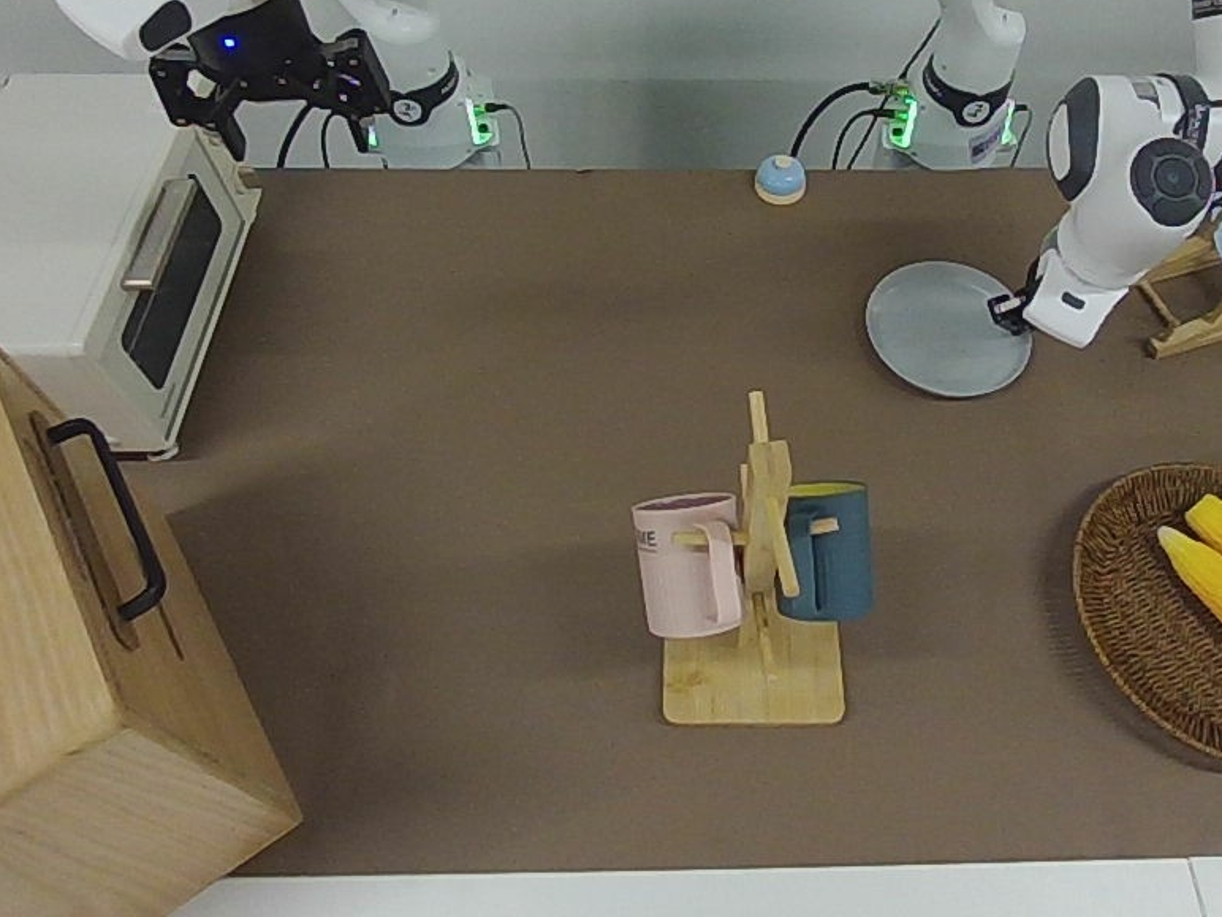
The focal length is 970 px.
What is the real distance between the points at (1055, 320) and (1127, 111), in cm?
19.5
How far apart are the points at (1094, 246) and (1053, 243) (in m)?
0.068
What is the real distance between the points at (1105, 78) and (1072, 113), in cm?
4.3
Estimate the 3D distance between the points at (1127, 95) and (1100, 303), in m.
0.186
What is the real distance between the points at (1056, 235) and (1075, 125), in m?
0.108
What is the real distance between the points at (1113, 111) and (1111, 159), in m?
0.046
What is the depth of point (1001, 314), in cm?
102.0
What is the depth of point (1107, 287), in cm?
88.6
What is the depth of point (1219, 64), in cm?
84.9
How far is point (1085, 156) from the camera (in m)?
0.832
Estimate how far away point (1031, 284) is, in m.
0.982
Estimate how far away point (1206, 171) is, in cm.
77.8
